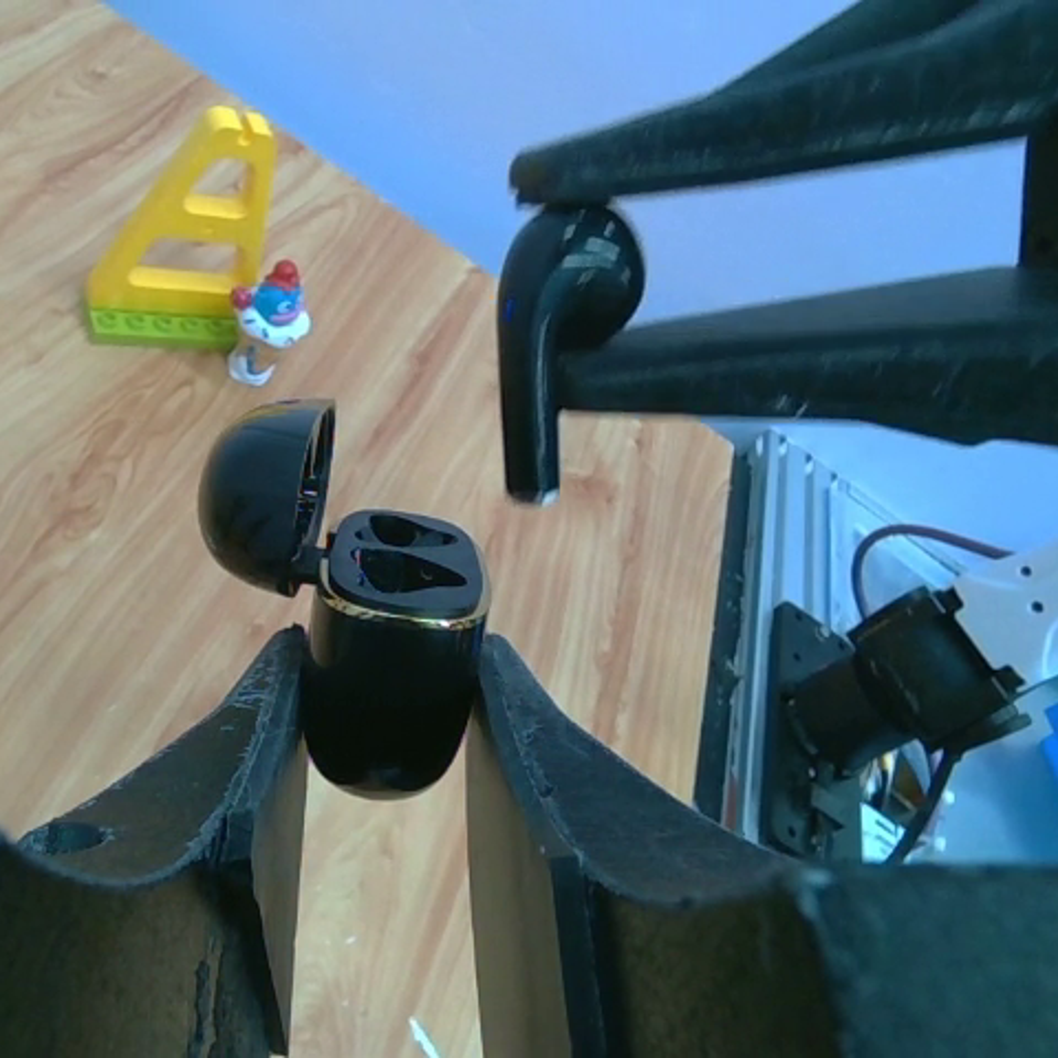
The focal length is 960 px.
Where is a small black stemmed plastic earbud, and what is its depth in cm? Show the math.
Location: (393, 574)
Endpoints: (272, 403), (448, 764)
Span in the image = sqrt((448 - 272)**2 + (764 - 403)**2) = 402 px
Actual span ~ 5.1 cm
Depth = focal length * actual span / span in the image = 960 * 5.1 / 402 = 12.2 cm
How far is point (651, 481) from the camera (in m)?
0.70
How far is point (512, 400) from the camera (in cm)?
10.0
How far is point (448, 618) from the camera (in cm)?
11.4
